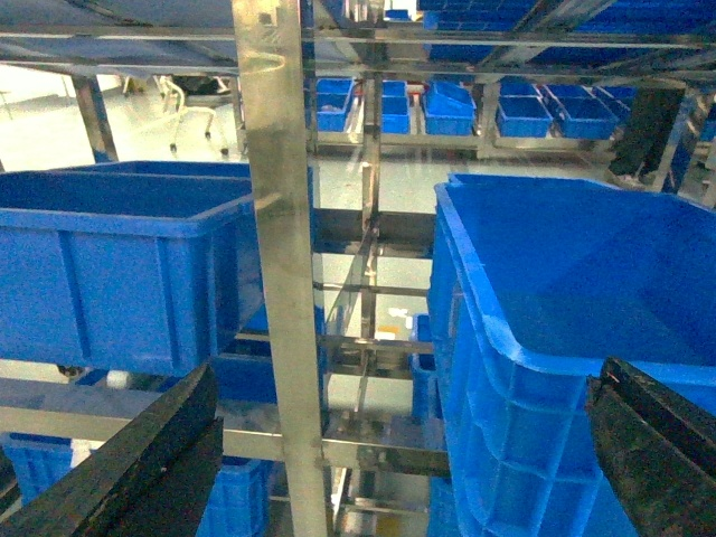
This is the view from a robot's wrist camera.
From where the picture was taken, point (283,52) is about 0.26 m away.
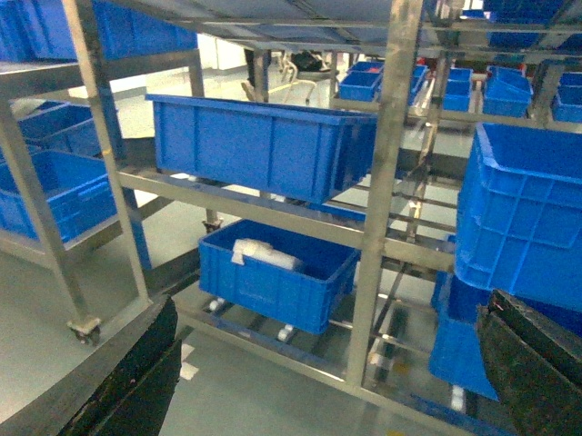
From where the picture was taken, point (255,136) is about 0.75 m away.
